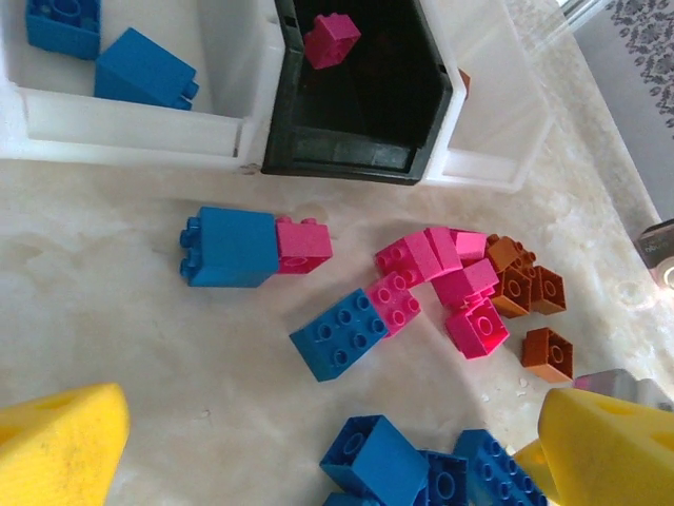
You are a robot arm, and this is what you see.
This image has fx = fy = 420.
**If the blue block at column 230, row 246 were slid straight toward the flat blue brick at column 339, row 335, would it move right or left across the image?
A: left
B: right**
B

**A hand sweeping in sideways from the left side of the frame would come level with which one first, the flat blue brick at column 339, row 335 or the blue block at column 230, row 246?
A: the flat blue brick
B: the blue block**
B

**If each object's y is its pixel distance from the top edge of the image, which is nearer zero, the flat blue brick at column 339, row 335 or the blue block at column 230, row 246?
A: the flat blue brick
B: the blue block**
B

